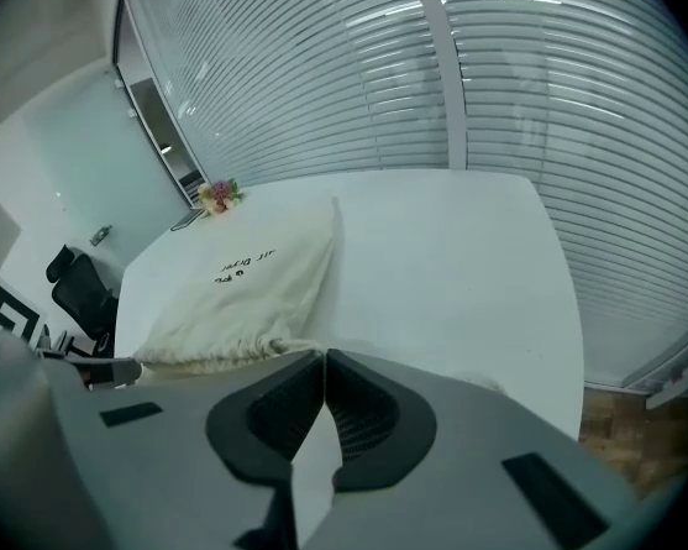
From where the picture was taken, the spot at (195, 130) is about 54.4 centimetres away.
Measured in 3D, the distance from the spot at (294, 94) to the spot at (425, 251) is 47.4 centimetres.
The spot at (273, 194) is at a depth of 45.3 centimetres.
